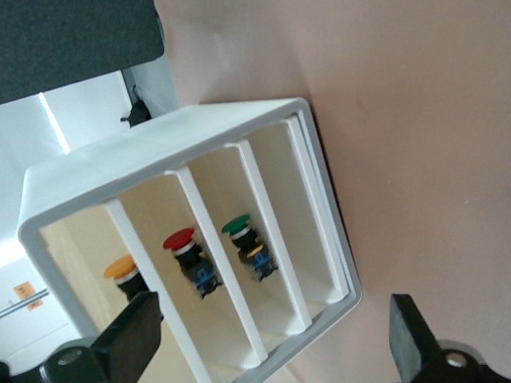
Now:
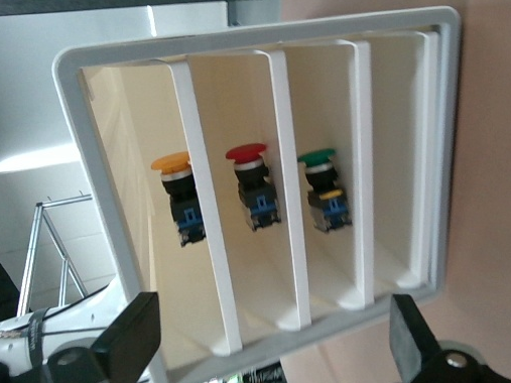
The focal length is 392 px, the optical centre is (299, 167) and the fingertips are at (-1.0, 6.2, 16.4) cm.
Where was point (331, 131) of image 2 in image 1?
[242, 201]
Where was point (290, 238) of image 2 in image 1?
[231, 296]
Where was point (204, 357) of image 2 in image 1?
out of view
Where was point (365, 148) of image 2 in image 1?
[268, 212]
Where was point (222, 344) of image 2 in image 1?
out of view
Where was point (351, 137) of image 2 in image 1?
[256, 206]
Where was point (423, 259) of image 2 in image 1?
[340, 276]
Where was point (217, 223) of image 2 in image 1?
[170, 303]
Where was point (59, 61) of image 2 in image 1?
[21, 229]
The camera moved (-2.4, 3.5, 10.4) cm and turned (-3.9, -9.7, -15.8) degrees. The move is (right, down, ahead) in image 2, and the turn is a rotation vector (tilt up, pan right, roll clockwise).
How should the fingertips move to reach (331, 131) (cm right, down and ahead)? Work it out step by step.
Match in image 1: (242, 201)
Lens distortion: small
With the camera's turn undone = (242, 201) rotated by (3.9, 9.7, 15.8) degrees = (305, 167)
Shift in y = 167 - 131 = 36 px
Pixels from centre = 167 - 167 = 0 px
Depth = (focal length * move down - pixels from centre * move ahead) / shift = (392 * 3.5 - 0 * 10.4) / 36 = (1372 - 0) / 36 = 1372 / 36 = 38.1 cm
Right of the camera = (x - centre x) * depth / focal length = (331 - 299) * 38.1 / 392 = 3.1 cm
Down from the camera = (y - centre y) * depth / focal length = (131 - 167) * 38.1 / 392 = -3.5 cm
Offset = (right, down, depth) - fingertips = (3.1, -3.5, 38.1) - (-1.0, 6.2, 16.4) = (4.1, -9.7, 21.7) cm
Between the fingers? no
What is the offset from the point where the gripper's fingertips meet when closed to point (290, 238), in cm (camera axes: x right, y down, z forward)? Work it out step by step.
Match in image 1: (231, 296)
Lens distortion: small
With the camera's turn undone = (231, 296) rotated by (3.9, 9.7, 15.8) degrees = (270, 252)
Shift in x = 270 - 290 = -20 px
Pixels from centre = 270 - 299 = -29 px
Depth = (focal length * move right - pixels from centre * move ahead) / shift = (392 * (-2.4) - (-29) * 10.4) / (-20) = (-940.8 - (-301.6)) / (-20) = -639.2 / (-20) = 32.0 cm
Right of the camera = (x - centre x) * depth / focal length = (290 - 299) * 32.0 / 392 = -0.7 cm
Down from the camera = (y - centre y) * depth / focal length = (238 - 167) * 32.0 / 392 = 5.8 cm
Offset = (right, down, depth) - fingertips = (-0.7, 5.8, 32.0) - (-1.0, 6.2, 16.4) = (0.3, -0.4, 15.6) cm
Between the fingers? no
